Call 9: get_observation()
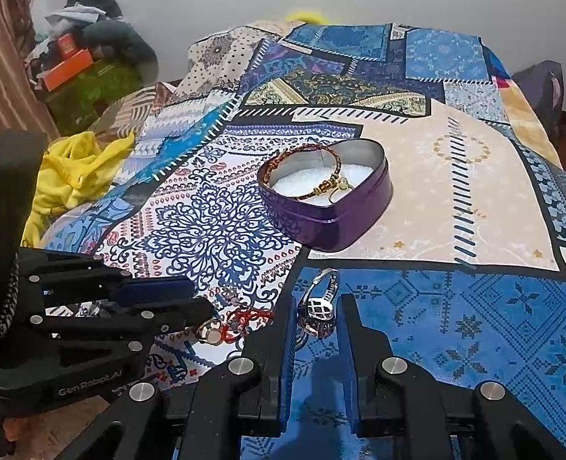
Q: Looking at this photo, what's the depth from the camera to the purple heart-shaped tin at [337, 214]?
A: 19.0 cm.
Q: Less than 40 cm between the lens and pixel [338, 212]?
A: Yes.
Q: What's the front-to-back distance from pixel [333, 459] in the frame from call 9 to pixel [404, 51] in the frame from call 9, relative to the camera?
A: 52.2 cm.
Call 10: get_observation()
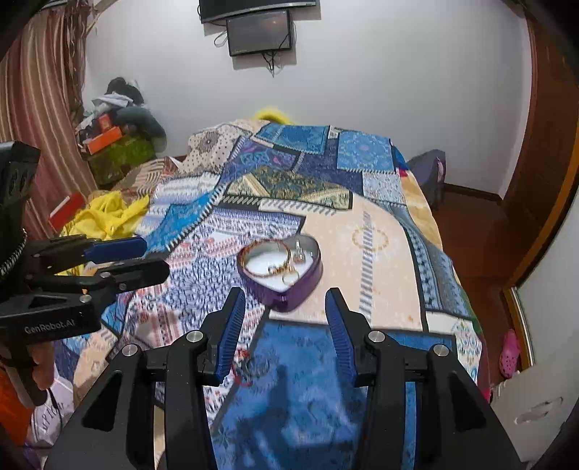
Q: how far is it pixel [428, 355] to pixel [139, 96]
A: 204.1 cm.
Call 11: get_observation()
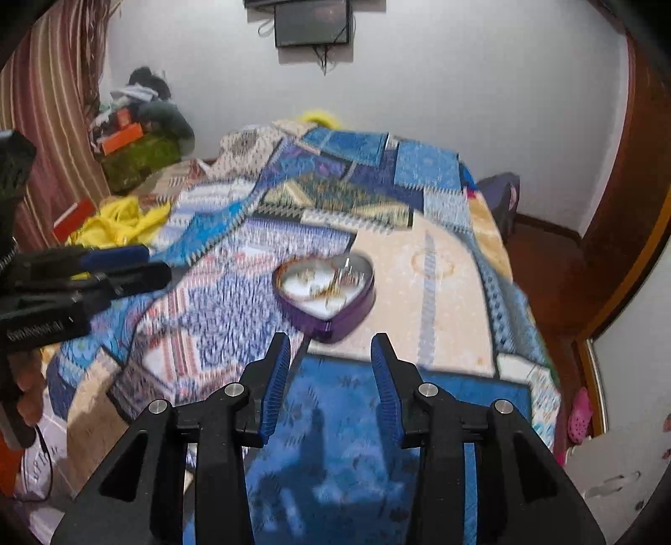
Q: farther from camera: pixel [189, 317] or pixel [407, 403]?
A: Pixel [189, 317].
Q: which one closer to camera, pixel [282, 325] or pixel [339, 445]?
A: Pixel [339, 445].
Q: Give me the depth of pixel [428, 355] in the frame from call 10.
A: 6.2 cm.
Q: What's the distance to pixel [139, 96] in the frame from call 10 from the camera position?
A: 123.3 cm.
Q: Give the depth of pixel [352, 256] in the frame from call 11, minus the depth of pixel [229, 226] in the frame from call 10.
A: -10.1 cm.
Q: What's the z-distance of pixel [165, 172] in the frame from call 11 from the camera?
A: 100.0 cm.
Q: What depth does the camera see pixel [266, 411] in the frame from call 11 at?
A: 6.9 cm.
